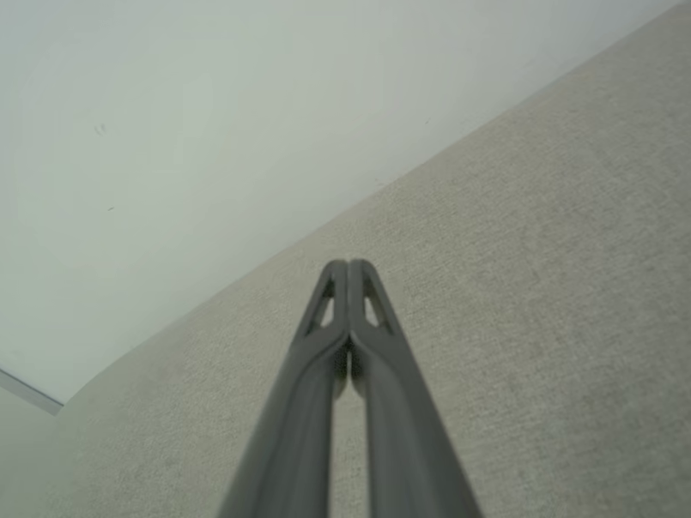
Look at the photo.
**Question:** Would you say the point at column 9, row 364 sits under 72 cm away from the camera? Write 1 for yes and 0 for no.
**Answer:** 0

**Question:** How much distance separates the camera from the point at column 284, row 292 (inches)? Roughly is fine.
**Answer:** 16 in.

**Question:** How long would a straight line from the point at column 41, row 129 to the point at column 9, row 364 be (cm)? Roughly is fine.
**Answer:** 63 cm.

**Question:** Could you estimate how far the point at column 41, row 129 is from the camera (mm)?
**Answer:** 600 mm.

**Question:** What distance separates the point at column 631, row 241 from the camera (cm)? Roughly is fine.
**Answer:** 20 cm.

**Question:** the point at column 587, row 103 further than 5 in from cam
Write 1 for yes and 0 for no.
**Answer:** 1

